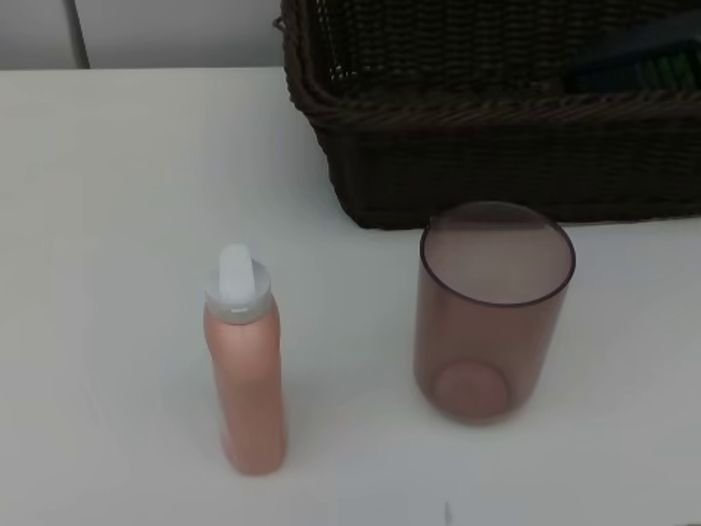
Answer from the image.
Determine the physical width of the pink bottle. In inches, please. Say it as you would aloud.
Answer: one inch
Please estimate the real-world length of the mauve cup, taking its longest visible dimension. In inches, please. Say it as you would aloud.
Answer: four inches
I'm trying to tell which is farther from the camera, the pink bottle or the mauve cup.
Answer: the mauve cup
